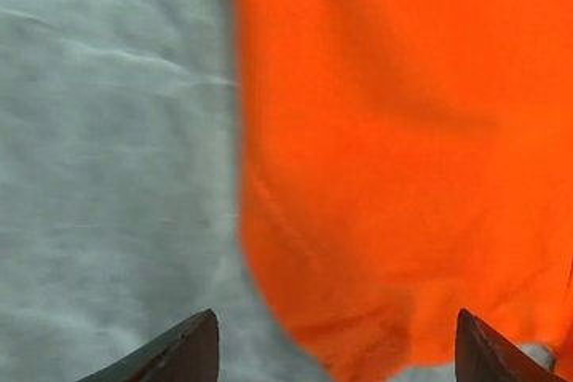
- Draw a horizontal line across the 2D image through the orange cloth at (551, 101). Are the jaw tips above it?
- No.
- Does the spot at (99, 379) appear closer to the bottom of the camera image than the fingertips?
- Yes.
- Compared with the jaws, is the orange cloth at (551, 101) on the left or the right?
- Right, as far as I can tell.
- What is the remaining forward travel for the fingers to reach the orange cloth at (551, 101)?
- I'd say 61 millimeters.
